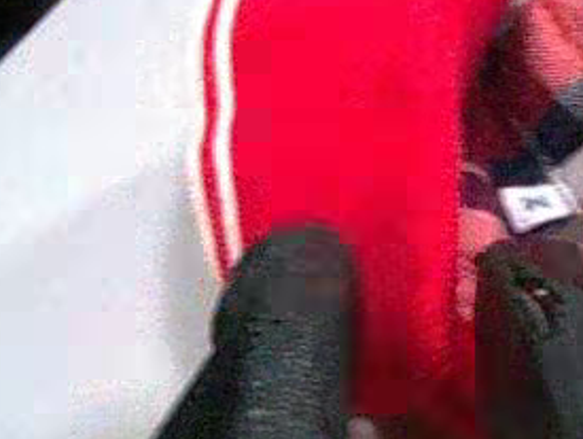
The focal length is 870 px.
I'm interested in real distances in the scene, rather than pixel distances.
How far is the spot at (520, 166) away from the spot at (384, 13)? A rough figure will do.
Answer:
2 inches
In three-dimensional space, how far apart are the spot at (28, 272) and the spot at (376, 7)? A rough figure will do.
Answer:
8 inches
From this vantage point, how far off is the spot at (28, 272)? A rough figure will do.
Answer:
12 inches
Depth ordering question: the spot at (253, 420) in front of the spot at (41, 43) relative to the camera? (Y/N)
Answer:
Y
